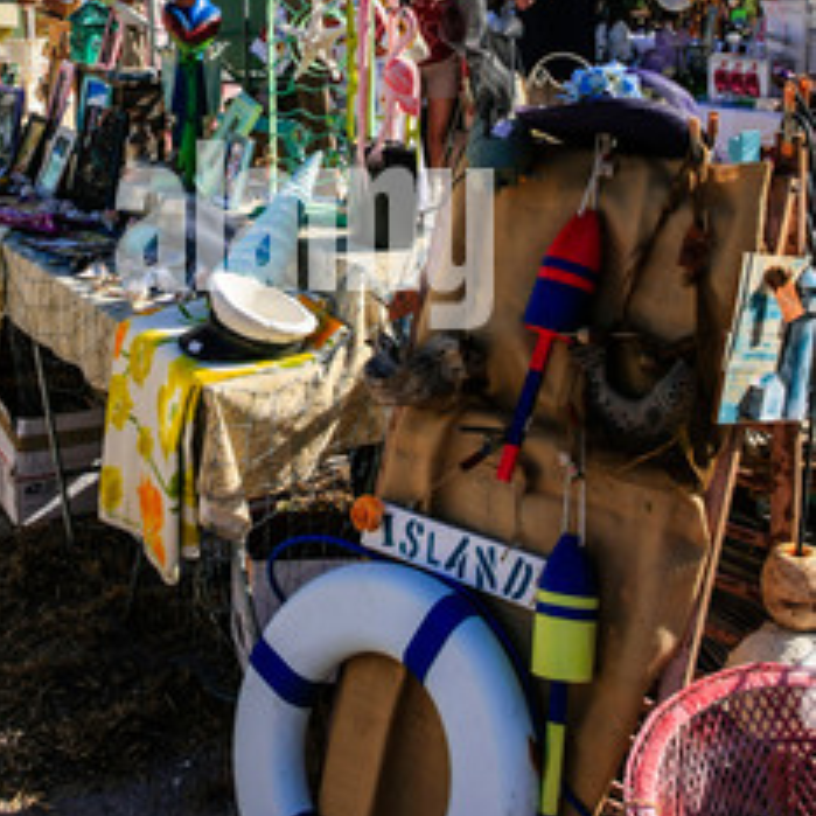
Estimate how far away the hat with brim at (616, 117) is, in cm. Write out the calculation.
Opposite edges: (516, 117), (694, 139)
Physical span ≈ 28.4 cm
Span in the image = √((694 - 516)² + (139 - 117)²) = 179 px
Focal length ≈ 1290 px
Distance from the camera = focal length × physical span / span in the image = 1290 × 28.4 / 179 = 204.7 cm
